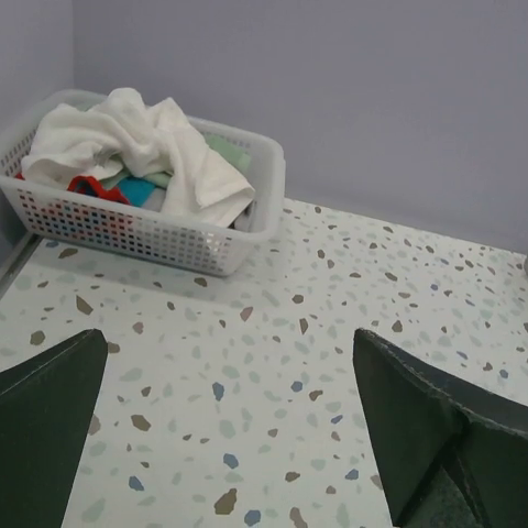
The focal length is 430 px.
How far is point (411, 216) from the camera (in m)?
0.793
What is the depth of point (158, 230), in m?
0.496
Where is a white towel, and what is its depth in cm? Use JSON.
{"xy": [154, 140], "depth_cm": 54.8}
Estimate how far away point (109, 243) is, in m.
0.538
